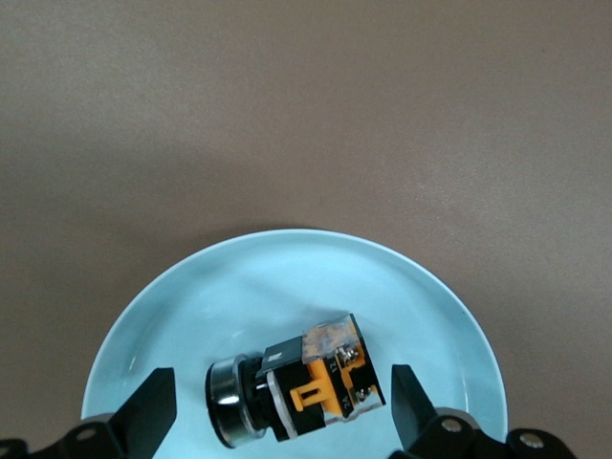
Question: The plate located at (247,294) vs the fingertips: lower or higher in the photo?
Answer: Higher.

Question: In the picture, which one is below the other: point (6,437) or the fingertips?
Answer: Point (6,437).

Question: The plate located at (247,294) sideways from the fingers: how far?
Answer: Left 0.018 m.

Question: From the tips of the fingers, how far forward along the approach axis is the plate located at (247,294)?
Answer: Approx. 0.011 m.

